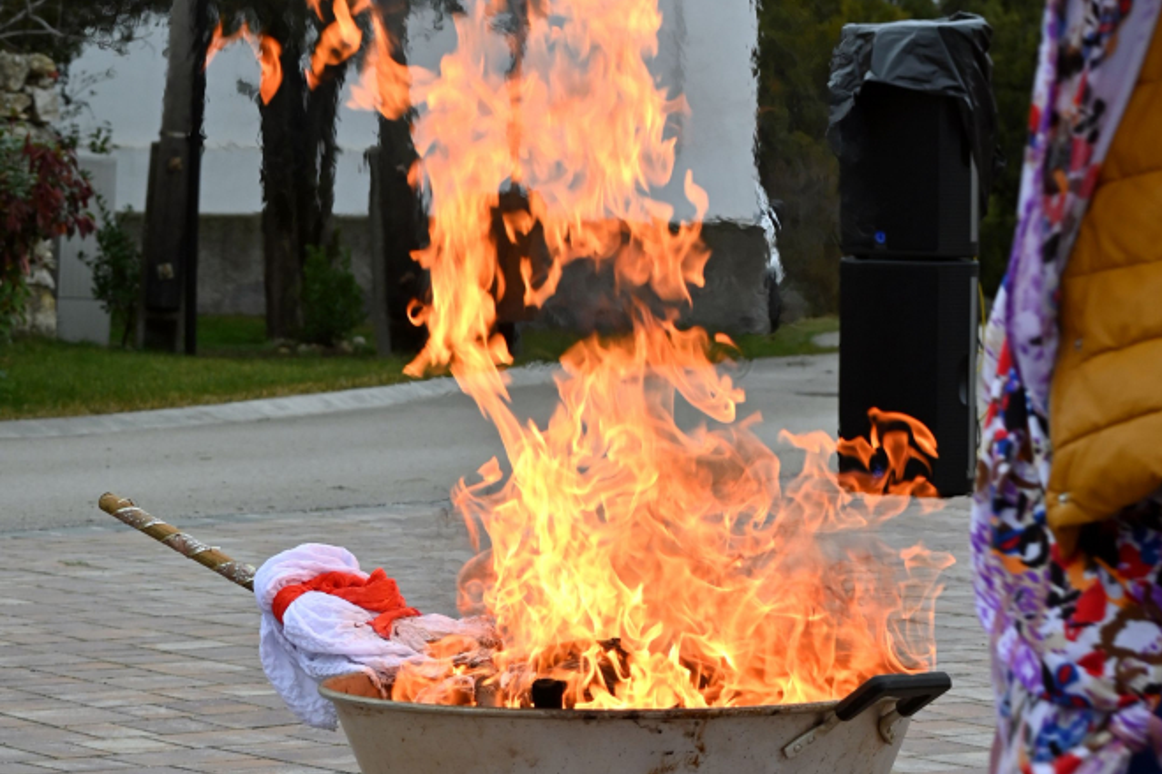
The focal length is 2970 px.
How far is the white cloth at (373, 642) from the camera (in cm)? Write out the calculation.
Opposite edges: (314, 726), (460, 618)
Actual size ~ 26.4 cm
Apparent size = sqrt((460 - 314)**2 + (726 - 618)**2) = 182 px
Depth = focal length * actual size / apparent size = 2970 * 26.4 / 182 = 430.8 cm
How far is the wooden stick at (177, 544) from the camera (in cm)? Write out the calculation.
Opposite edges: (99, 497), (254, 580)
Actual size ~ 26.9 cm
Apparent size = sqrt((254 - 99)**2 + (580 - 497)**2) = 176 px
Depth = focal length * actual size / apparent size = 2970 * 26.9 / 176 = 453.9 cm
